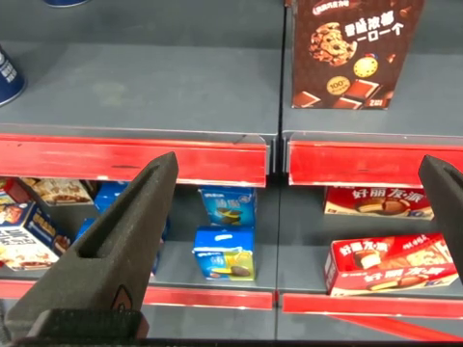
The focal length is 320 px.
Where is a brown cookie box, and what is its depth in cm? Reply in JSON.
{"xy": [358, 48], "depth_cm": 26.2}
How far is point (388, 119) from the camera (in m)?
0.304
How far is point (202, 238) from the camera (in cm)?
51.7
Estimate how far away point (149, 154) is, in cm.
28.1
